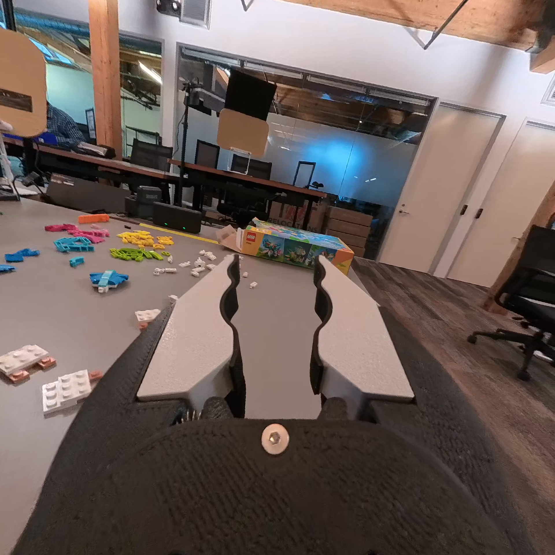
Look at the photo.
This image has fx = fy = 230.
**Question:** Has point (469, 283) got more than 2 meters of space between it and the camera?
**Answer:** yes

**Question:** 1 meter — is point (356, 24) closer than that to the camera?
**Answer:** no

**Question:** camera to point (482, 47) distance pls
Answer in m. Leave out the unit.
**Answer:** 2.97

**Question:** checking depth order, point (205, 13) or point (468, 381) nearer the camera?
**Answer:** point (468, 381)

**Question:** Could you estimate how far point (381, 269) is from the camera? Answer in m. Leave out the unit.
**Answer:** 3.69

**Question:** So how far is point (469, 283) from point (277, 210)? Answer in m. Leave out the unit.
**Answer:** 3.53

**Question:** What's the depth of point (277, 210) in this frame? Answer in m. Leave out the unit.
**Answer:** 4.00

